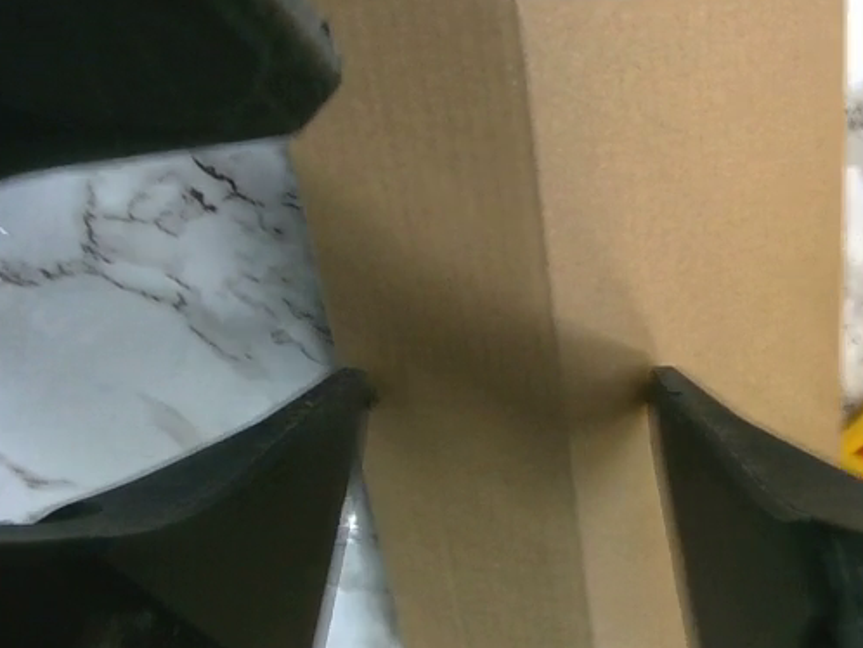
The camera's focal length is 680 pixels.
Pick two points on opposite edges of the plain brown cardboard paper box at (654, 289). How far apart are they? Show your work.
True span ≈ 13.0 cm
Endpoints: (324, 289), (839, 289)
Span in the image = 839 - 324 = 515 px
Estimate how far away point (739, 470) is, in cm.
8.7
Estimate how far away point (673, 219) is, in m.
0.140
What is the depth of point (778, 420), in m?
0.178
